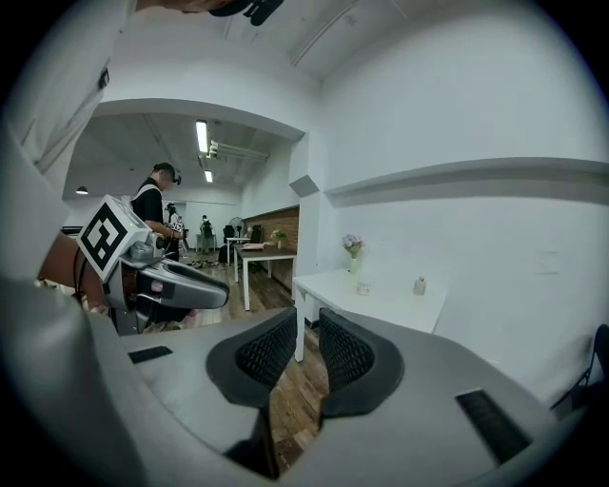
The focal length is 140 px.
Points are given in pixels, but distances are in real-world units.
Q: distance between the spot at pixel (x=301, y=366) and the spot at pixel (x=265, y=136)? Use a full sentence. Measured in 3D, the distance from the spot at pixel (x=301, y=366) to the spot at pixel (x=265, y=136) is 3682 millimetres.
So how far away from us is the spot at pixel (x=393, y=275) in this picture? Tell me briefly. The depth of the spot at pixel (x=393, y=275) is 935 millimetres.
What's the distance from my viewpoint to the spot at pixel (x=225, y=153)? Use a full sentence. The spot at pixel (x=225, y=153) is at a depth of 2770 millimetres.
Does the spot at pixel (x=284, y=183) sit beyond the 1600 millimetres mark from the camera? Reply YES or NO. YES
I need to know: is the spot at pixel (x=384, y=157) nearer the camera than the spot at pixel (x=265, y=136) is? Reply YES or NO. YES
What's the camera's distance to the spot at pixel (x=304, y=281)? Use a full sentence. The camera is separated from the spot at pixel (x=304, y=281) by 919 millimetres.
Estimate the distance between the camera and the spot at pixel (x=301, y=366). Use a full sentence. From the lens, the spot at pixel (x=301, y=366) is about 937 millimetres away.
